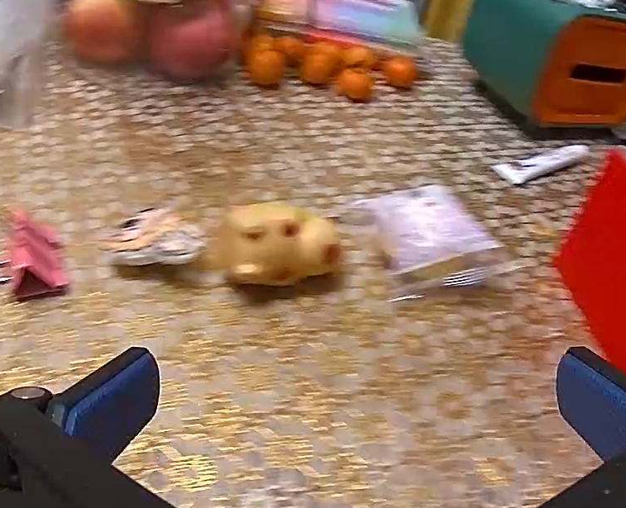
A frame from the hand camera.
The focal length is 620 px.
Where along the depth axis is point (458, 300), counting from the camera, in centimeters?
roughly 39.5 cm
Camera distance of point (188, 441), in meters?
roughly 0.283 m
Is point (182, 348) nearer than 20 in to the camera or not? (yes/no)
yes
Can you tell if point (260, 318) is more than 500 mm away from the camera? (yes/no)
no
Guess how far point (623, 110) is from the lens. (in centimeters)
roughly 61.8 cm
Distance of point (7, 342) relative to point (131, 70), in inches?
roughly 12.5 in
